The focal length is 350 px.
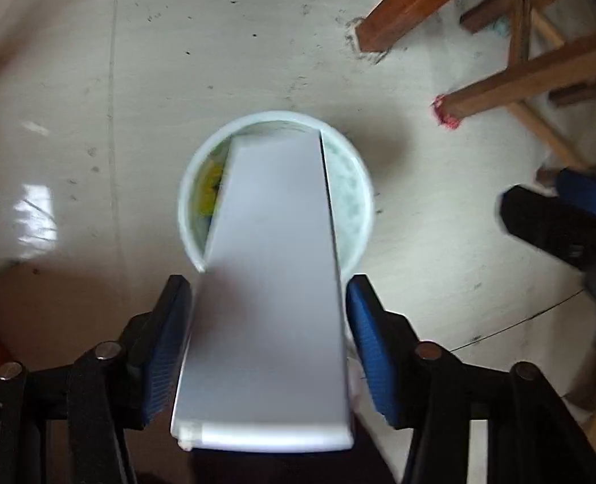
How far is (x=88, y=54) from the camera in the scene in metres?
0.384

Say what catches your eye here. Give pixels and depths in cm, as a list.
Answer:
- white bin (360, 193): 33.4 cm
- long flat white box (274, 284): 12.0 cm

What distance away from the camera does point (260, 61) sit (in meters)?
0.448

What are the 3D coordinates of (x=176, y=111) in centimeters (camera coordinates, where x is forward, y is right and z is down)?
(42.9, -16.4, -17.5)

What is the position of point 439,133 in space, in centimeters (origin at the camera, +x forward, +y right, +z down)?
(53.0, 23.9, -17.3)

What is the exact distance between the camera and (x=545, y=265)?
642 millimetres

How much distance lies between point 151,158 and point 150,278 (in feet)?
0.541

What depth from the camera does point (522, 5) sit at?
34.7 cm

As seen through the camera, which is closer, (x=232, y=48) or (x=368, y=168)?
(x=232, y=48)

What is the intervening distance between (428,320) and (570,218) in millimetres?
524

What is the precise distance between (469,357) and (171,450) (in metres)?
0.566

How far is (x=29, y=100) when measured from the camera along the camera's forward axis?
0.370m

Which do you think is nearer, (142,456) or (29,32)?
(29,32)

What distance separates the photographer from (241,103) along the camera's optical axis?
1.476 ft

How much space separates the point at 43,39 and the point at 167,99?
0.801 ft

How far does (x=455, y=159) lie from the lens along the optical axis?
1.782 ft

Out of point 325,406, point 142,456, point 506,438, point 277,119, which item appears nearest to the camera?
point 506,438

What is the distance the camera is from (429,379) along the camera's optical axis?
2.86 inches
